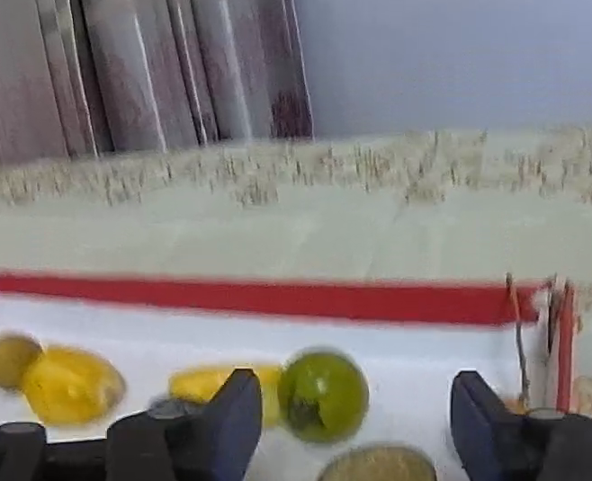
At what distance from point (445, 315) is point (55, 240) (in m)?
0.324

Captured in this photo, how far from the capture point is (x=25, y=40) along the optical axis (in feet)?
2.882

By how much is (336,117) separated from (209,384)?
114.5 cm

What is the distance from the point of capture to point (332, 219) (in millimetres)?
433

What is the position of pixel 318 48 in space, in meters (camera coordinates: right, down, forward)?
(0.043, -0.384, 1.302)

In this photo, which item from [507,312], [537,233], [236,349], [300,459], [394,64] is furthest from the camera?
[394,64]

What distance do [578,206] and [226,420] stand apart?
34.8 centimetres

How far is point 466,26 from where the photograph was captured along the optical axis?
1.081 metres

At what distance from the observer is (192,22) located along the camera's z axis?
3.482 feet

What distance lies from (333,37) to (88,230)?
902mm

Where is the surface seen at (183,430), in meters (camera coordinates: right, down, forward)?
(-0.016, 0.027, 0.093)

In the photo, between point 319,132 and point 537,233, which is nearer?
point 537,233

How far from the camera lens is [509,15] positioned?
1020 millimetres

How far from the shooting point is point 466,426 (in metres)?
0.111

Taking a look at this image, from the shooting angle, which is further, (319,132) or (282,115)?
(319,132)

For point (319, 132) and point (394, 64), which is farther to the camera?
point (319, 132)

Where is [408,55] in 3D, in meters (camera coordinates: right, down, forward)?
(0.201, -0.338, 1.178)

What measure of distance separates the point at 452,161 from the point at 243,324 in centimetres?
25.0

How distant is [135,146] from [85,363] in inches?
29.25

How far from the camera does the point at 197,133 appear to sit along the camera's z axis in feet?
3.539

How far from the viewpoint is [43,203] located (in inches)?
22.15

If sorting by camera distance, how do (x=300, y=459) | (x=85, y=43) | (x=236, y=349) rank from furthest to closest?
(x=85, y=43) → (x=236, y=349) → (x=300, y=459)

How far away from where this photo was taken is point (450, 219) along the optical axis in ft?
1.329
